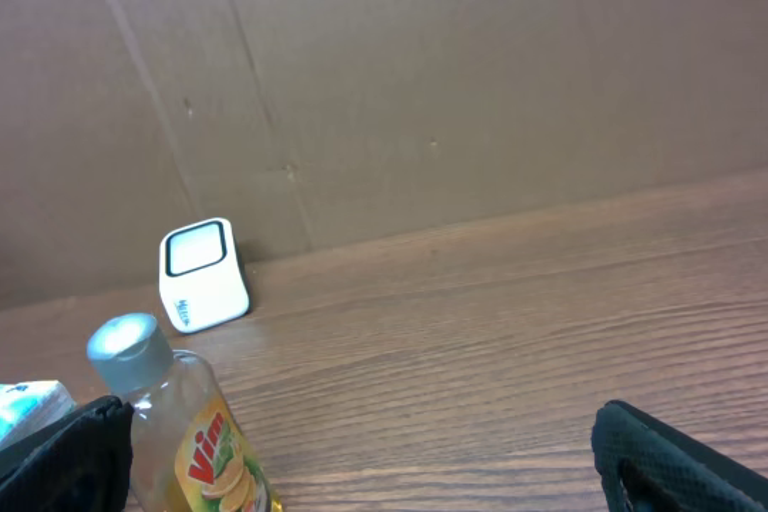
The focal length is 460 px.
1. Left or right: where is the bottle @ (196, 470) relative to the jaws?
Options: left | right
left
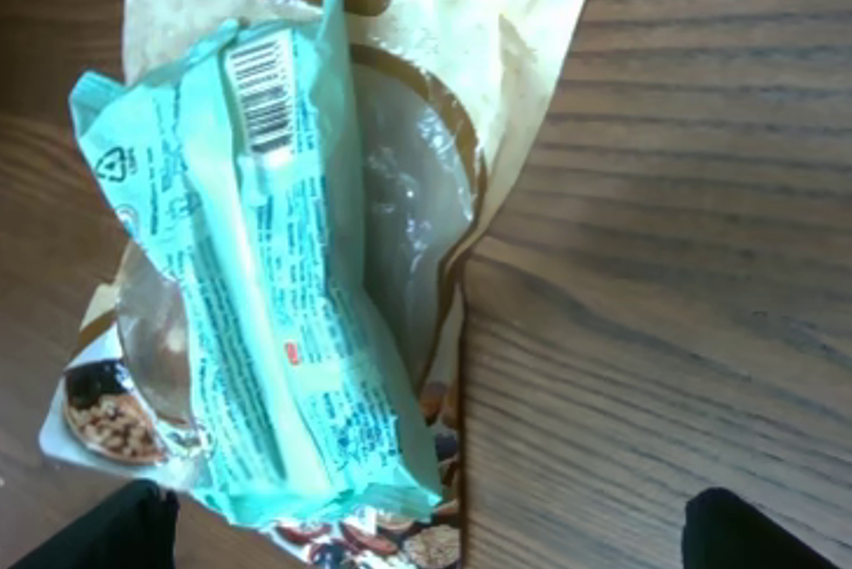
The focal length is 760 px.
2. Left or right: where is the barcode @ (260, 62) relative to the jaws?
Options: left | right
left
